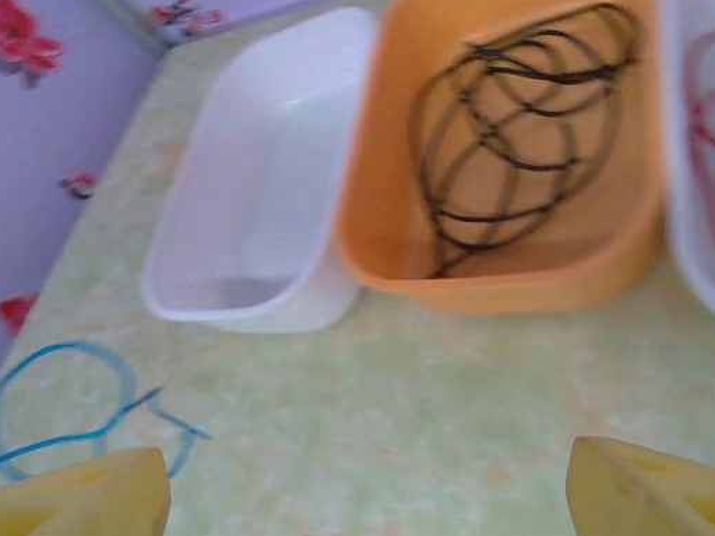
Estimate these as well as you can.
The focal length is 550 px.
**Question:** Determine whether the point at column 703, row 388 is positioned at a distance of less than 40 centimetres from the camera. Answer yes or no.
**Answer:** Yes

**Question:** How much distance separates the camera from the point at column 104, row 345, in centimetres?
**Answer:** The estimated depth of the point at column 104, row 345 from the camera is 49.0 centimetres.

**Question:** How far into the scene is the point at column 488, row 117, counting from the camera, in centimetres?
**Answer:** The distance between the lens and the point at column 488, row 117 is 35.9 centimetres.

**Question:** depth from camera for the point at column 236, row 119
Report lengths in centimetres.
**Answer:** The range from the camera to the point at column 236, row 119 is 46.0 centimetres.

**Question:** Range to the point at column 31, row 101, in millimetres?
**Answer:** From the viewpoint of this photo, the point at column 31, row 101 is 646 millimetres away.

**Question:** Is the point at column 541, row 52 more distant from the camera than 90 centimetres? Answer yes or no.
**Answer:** No

